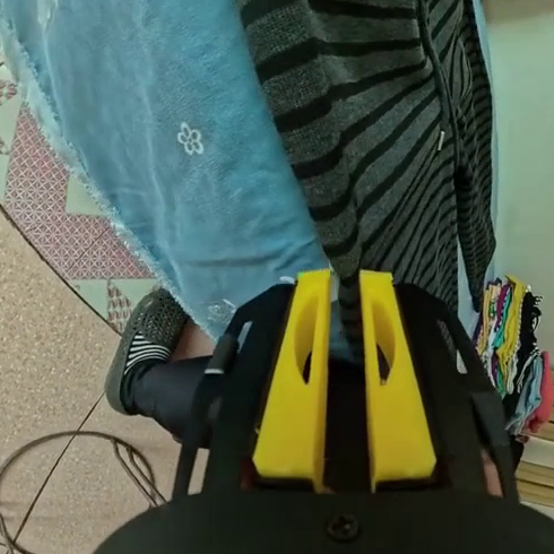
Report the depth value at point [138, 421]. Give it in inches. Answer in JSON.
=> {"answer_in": 48.7}
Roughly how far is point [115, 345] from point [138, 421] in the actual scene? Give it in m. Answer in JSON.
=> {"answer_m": 0.357}
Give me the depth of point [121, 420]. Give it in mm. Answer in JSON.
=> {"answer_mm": 1187}
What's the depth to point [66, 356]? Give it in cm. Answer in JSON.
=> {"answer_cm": 103.9}
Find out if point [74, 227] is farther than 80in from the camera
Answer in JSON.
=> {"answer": false}
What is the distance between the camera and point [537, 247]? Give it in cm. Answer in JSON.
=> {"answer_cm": 160.9}
